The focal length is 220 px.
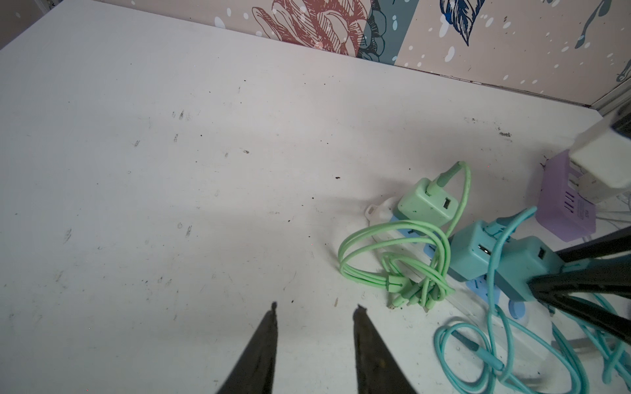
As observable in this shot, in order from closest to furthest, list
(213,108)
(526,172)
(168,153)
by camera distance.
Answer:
(168,153)
(213,108)
(526,172)

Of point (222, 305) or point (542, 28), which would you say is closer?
point (222, 305)

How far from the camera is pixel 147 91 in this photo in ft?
0.972

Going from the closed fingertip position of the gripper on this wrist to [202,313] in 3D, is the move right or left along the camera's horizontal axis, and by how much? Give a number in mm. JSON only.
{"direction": "left", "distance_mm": 94}

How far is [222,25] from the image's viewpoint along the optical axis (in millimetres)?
433

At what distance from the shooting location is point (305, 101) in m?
0.346

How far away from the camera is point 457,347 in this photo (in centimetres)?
21.4

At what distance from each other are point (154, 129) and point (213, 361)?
0.246 m

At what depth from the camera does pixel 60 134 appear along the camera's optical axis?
0.796ft

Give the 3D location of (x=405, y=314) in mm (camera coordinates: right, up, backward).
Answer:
(91, -114, -220)

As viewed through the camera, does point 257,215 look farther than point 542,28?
No

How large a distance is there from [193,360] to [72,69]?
1.215 feet

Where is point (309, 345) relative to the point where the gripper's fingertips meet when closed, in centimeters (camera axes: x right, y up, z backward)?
(-0.3, -7.4, -9.8)

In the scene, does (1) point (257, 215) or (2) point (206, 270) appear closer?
(2) point (206, 270)

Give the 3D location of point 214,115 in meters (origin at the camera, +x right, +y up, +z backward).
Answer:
(-0.134, 0.097, -0.298)

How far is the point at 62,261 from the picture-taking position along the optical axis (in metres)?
0.187

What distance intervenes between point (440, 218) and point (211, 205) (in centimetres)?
22.8

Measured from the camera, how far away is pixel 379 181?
29.7cm

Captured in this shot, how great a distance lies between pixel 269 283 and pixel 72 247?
17.4 cm

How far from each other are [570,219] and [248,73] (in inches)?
19.37

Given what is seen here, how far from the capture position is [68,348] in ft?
0.534

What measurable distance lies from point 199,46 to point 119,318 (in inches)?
14.64

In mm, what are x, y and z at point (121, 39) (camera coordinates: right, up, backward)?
(-293, 216, -335)

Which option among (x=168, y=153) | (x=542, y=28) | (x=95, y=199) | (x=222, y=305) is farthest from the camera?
(x=542, y=28)

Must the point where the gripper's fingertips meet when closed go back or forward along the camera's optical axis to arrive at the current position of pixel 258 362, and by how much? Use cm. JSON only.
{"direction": "back", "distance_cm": 2.8}

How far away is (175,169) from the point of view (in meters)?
0.249

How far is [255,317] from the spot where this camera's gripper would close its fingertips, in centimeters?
12.5
